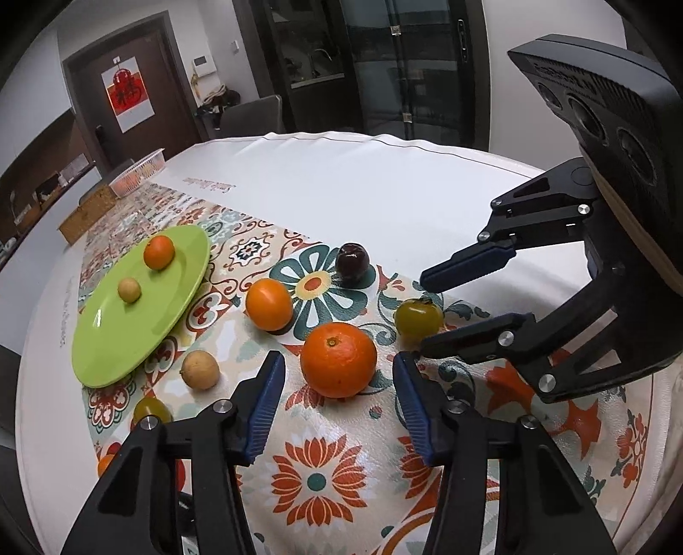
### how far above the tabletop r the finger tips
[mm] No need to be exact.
23

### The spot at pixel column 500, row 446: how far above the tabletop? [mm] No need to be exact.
58

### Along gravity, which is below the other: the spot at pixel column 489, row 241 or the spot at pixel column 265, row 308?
spot at pixel column 265, row 308

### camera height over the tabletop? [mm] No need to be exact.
142

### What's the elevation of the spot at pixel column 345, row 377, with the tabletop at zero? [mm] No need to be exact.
25

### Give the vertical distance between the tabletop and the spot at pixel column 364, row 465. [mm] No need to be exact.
0

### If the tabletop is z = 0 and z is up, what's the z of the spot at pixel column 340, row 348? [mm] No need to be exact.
32

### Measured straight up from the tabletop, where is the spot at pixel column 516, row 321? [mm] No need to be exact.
51

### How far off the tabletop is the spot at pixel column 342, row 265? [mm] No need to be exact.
19

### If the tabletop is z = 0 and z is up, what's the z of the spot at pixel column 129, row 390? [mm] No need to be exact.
0

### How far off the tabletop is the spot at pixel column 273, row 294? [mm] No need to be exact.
25

